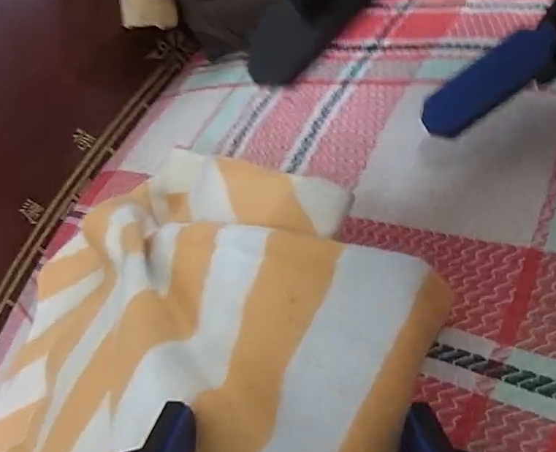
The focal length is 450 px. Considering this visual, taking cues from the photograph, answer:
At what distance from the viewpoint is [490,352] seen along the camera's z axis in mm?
105

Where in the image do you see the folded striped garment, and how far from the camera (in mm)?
[240,397], 116 mm

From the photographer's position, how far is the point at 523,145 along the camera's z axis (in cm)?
13.8

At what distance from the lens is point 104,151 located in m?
0.385

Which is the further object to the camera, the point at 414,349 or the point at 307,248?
the point at 307,248

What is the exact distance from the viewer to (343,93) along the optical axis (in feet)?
0.733

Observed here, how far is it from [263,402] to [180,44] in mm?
387

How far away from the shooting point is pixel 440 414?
0.103m

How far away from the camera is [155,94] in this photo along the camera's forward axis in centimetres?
40.8

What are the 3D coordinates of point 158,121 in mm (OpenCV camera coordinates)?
(-92, -83, 336)

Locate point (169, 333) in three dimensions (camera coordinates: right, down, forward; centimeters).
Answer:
(-3.6, 3.5, 14.4)

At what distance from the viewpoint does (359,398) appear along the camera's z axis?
100 mm

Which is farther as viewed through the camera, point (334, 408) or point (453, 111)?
point (453, 111)

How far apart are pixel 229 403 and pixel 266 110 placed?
178mm

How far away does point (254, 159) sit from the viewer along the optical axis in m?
0.230

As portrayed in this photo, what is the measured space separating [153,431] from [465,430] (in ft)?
0.256

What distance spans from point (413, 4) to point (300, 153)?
12.4 cm

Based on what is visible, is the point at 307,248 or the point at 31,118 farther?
the point at 31,118
